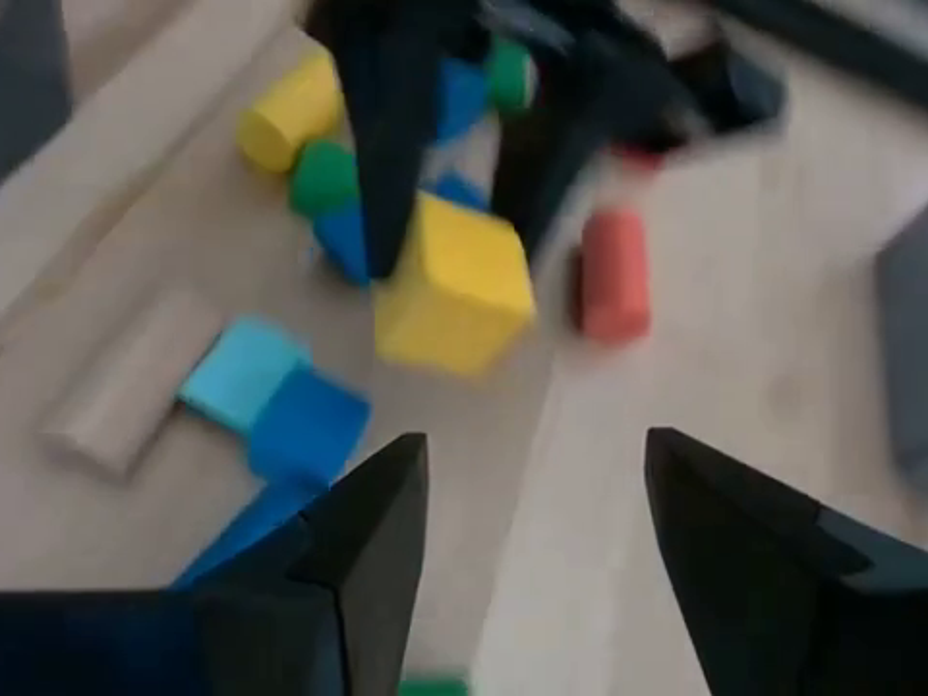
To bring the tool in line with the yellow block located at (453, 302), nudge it left.
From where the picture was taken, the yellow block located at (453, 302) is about 0.15 metres away.
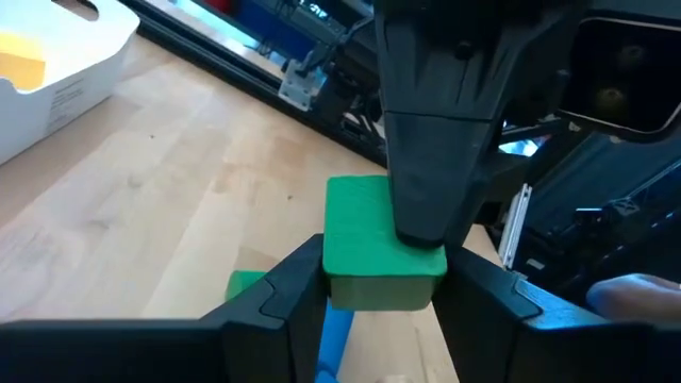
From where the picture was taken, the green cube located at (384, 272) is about 0.08 metres away.
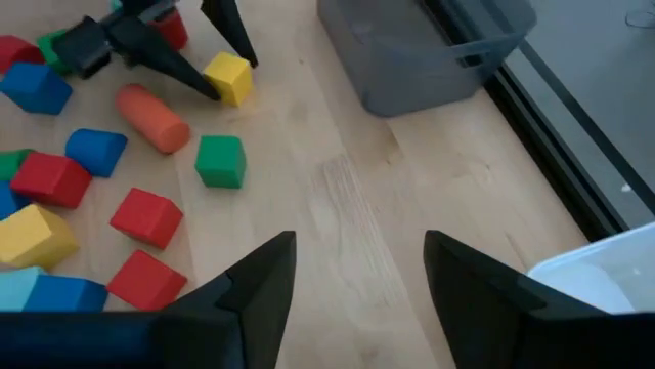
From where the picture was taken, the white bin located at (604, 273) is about 0.25 metres away.
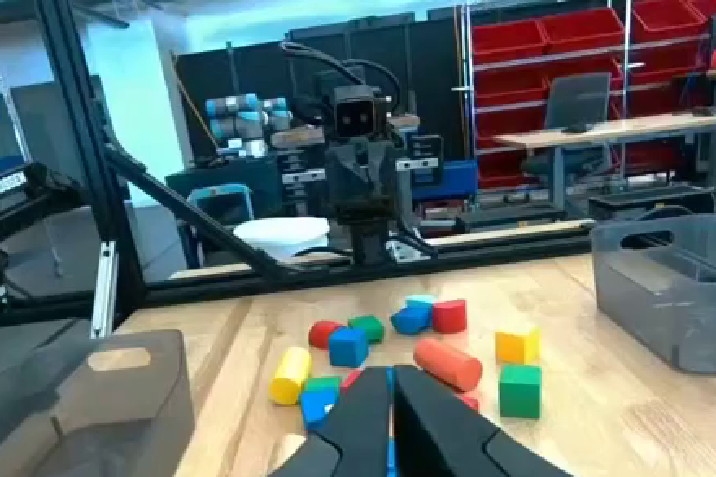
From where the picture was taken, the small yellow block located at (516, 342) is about 0.47 metres away.
